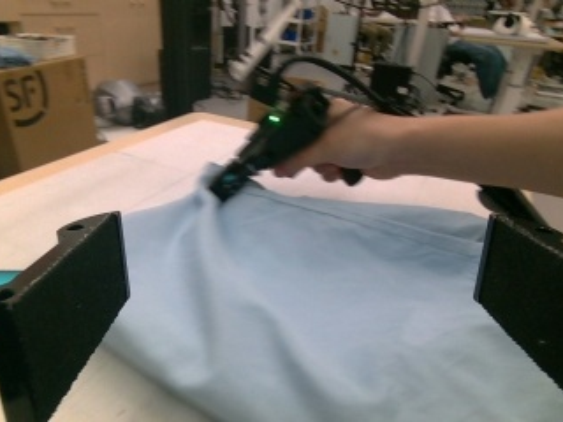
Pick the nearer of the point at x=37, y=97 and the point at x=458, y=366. The point at x=458, y=366, it seems.
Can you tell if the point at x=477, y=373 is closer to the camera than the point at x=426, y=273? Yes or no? yes
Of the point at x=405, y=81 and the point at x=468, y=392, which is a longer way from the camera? My answer is the point at x=405, y=81.
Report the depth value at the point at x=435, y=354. Roughly 250 mm.
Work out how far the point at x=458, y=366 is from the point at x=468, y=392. About 18 mm.
